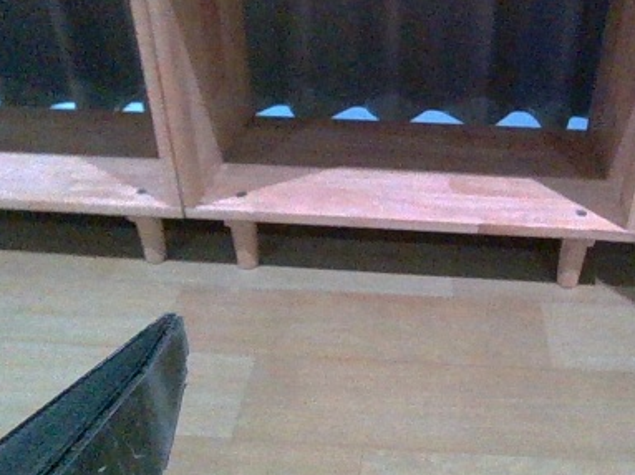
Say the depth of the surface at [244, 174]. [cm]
It's 100.9 cm away.
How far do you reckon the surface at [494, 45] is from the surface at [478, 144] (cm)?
Around 16.0 cm, point to point.
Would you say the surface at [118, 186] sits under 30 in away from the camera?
No
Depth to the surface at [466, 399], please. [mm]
The surface at [466, 399] sits about 759 mm away.
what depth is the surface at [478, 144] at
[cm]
It's 102.5 cm away.
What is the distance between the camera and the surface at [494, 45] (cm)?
It's roughly 100.2 cm from the lens.
